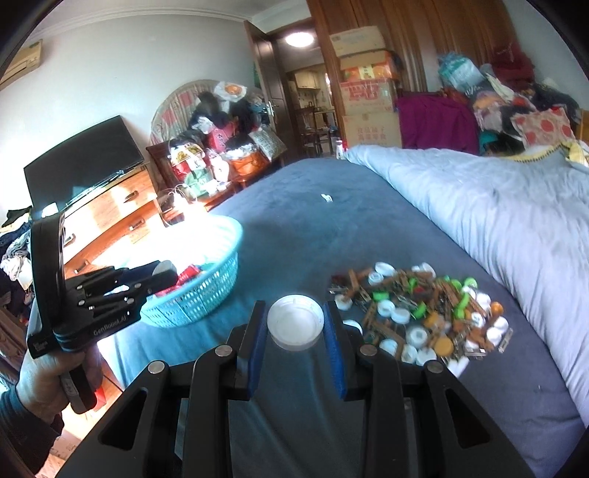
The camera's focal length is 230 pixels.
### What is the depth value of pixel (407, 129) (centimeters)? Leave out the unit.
126.9

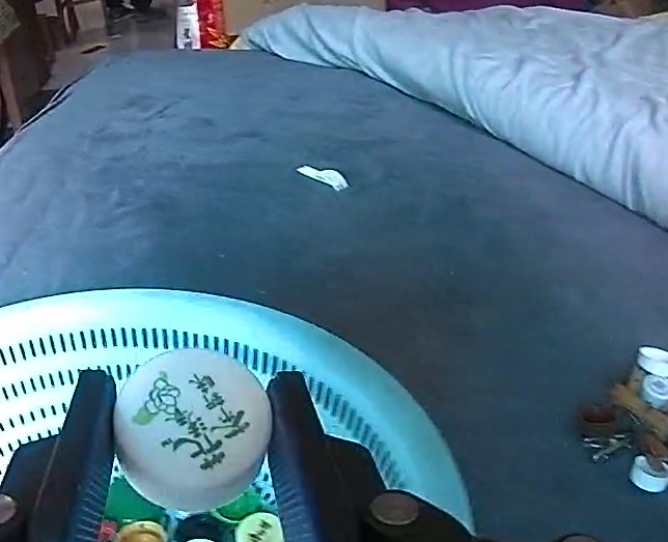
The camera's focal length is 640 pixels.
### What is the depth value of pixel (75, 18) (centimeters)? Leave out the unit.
365.1

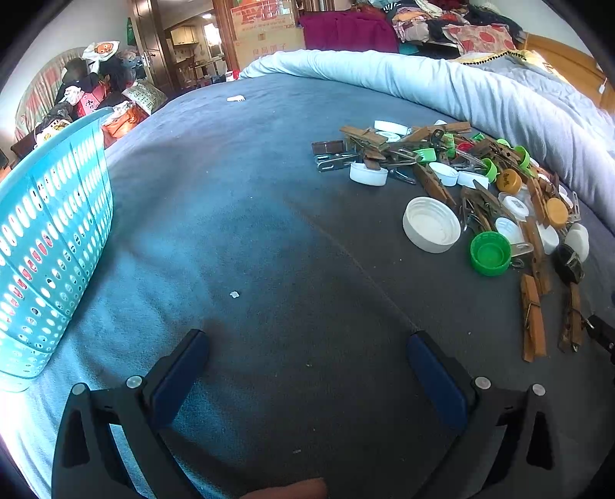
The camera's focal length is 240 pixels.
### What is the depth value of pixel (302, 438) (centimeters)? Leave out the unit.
7.4

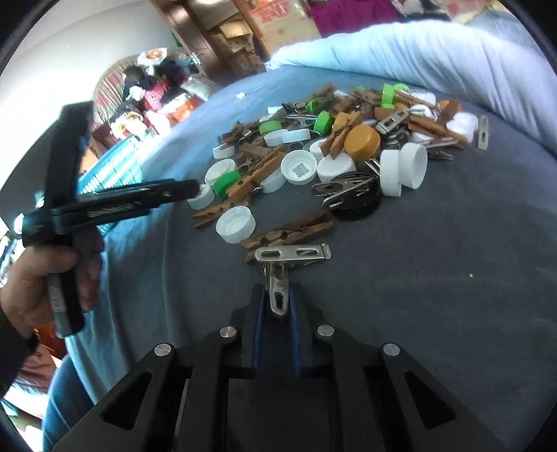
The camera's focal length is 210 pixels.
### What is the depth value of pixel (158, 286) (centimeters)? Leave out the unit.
16.1

